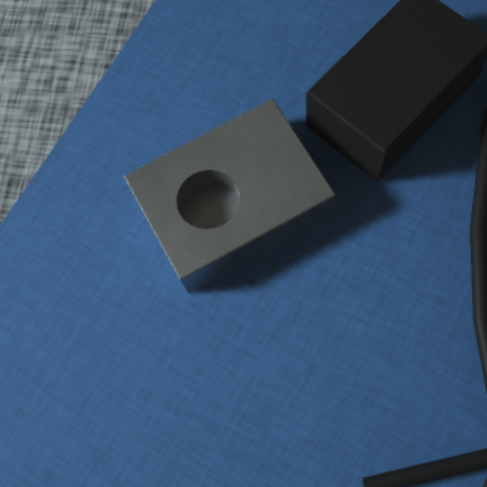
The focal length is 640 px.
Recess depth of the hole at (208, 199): 0.013 metres
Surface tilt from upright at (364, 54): 90 deg
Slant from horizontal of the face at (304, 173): 0 deg
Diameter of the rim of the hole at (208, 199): 0.025 metres
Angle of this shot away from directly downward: 20 deg
